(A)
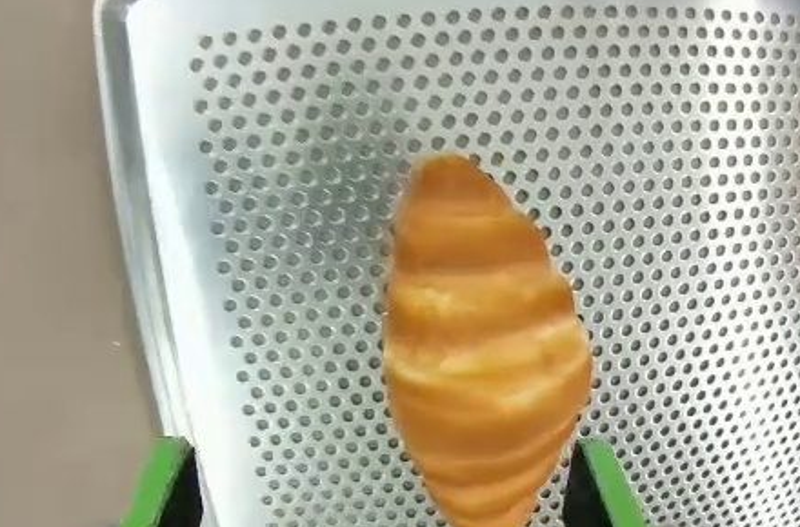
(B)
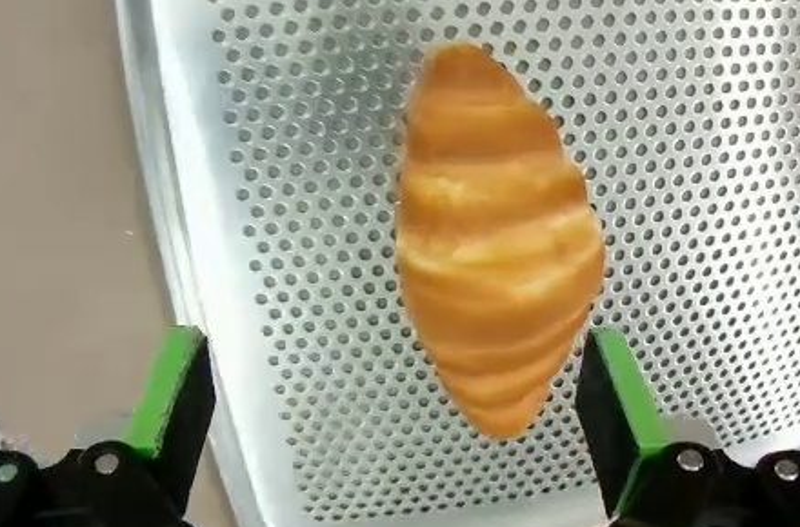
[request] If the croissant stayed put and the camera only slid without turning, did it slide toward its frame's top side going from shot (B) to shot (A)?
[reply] Yes.
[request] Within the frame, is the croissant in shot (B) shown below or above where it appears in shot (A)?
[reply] Above.
